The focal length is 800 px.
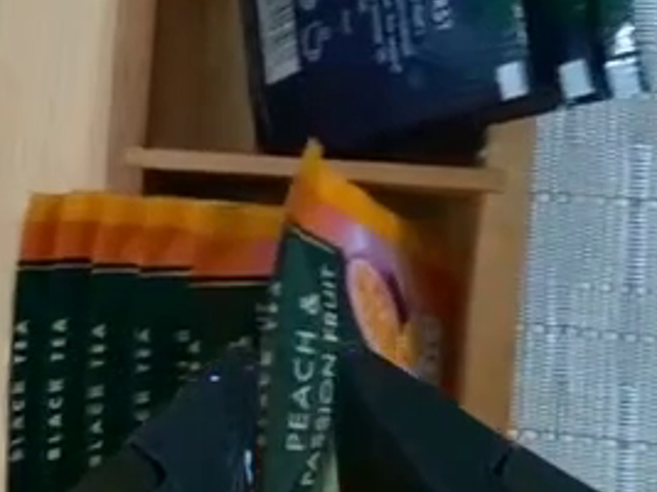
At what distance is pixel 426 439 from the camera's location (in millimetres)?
78

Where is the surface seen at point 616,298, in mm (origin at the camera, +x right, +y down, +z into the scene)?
(64, 12, 190)

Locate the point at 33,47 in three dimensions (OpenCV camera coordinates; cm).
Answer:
(-7.8, -5.3, 20.3)

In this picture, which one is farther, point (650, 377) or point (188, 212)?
point (650, 377)

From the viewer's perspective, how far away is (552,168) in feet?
0.63

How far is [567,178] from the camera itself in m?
0.19

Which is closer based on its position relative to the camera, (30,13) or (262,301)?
(262,301)

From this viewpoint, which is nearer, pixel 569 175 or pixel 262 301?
pixel 262 301

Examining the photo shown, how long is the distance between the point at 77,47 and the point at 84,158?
0.03 m

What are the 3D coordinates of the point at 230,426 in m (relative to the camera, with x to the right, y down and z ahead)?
(-0.010, 0.018, 0.077)

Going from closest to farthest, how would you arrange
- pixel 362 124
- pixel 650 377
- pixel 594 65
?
1. pixel 594 65
2. pixel 362 124
3. pixel 650 377

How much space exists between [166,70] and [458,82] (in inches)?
2.56

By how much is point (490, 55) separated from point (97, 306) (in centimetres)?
7.6

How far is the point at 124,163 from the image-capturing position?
0.15m

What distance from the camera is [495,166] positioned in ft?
0.47

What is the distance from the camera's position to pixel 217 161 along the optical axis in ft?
0.50

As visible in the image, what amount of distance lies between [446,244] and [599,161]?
0.200 ft

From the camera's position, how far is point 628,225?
0.622 feet

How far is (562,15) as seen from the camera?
12.6 centimetres

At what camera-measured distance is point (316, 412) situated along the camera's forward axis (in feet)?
0.39

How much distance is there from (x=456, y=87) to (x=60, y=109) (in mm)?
112

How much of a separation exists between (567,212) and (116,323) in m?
0.11

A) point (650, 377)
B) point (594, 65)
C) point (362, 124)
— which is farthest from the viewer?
point (650, 377)
